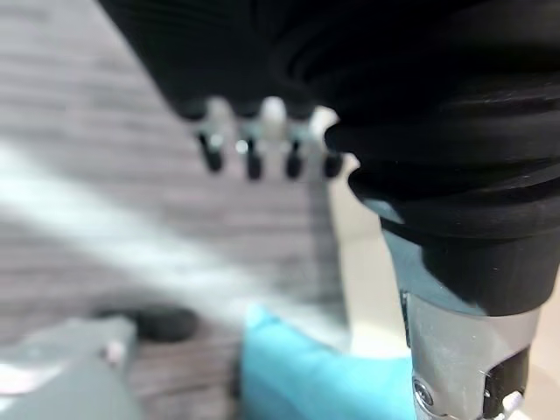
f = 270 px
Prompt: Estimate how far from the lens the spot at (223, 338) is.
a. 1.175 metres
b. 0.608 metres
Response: b

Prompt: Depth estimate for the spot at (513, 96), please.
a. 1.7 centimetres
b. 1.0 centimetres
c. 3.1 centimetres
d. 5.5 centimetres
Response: d

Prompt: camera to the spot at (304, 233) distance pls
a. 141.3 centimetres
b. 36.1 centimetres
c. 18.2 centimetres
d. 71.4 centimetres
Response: d

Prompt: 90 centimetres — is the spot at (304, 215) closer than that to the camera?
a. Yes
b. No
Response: a

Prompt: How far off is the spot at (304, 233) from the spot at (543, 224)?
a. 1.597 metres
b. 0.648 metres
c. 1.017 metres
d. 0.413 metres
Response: b

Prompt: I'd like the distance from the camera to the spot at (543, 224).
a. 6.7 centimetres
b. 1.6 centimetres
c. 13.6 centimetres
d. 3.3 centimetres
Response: a

